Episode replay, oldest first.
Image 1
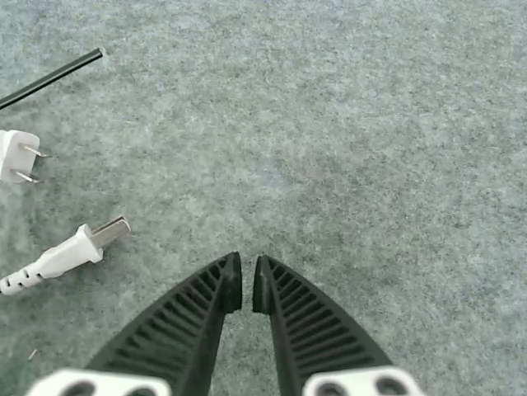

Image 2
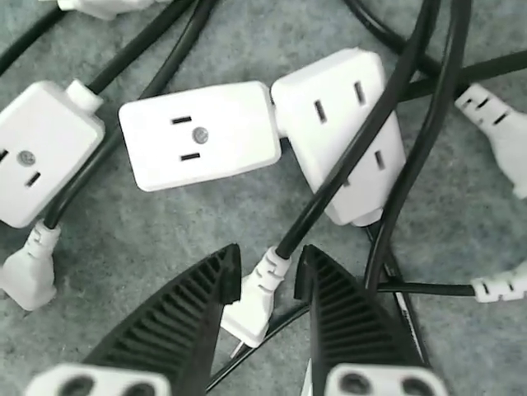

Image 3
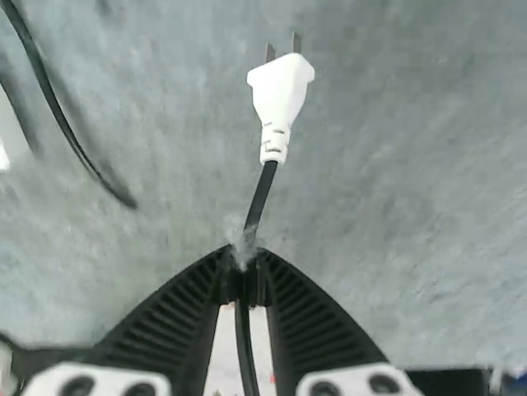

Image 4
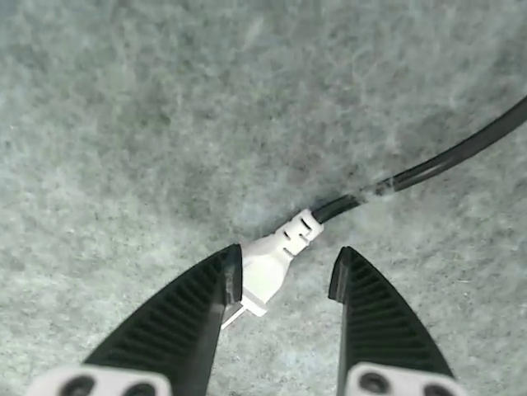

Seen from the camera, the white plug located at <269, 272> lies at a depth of 0.127 metres.
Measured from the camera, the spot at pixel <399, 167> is 0.114 metres away.
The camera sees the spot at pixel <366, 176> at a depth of 0.115 metres.
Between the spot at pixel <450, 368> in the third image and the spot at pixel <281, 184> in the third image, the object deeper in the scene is the spot at pixel <450, 368> in the third image.
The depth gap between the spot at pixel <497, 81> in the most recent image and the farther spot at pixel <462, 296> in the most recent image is 0.038 metres.
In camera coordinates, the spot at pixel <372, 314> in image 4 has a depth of 0.095 metres.
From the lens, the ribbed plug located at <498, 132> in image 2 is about 0.121 metres away.
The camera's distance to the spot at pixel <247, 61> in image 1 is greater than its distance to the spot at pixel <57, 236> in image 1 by 0.063 metres.
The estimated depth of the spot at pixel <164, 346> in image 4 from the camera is 0.086 metres.
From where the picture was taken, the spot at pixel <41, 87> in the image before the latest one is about 0.187 metres away.
